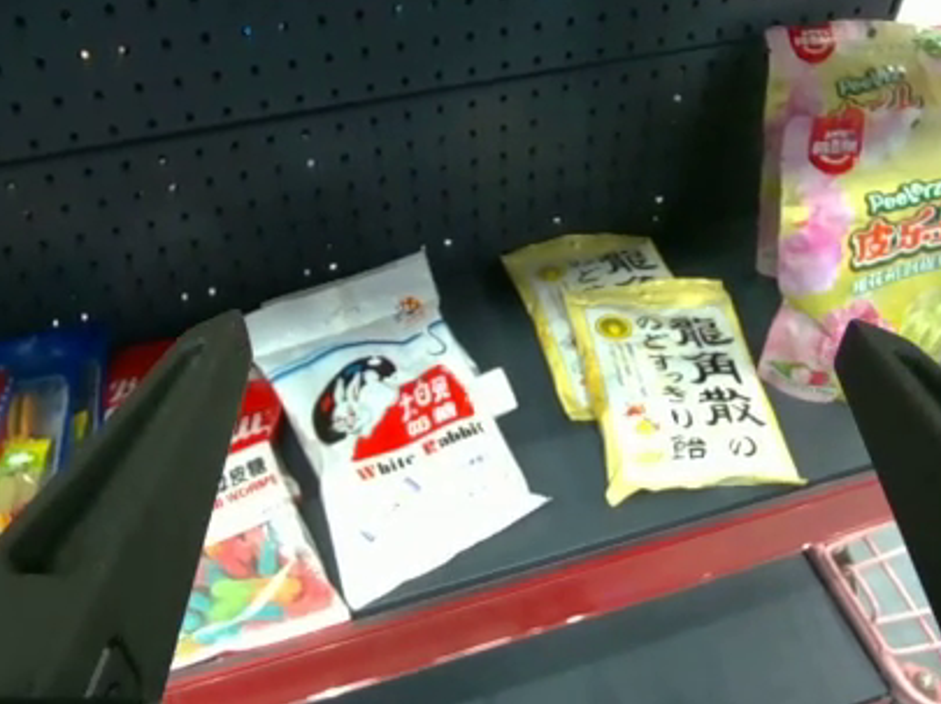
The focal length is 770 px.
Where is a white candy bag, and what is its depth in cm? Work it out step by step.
Pixel: (361, 356)
Edges: (309, 457), (478, 374)
Apparent size = √((478 - 309)² + (457 - 374)²) = 188 px
Physical size ≈ 12.3 cm
Depth = focal length · physical size / apparent size = 770 · 12.3 / 188 = 50.4 cm
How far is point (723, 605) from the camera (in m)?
0.85
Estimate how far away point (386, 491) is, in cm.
47.2
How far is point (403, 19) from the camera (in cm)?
49.5
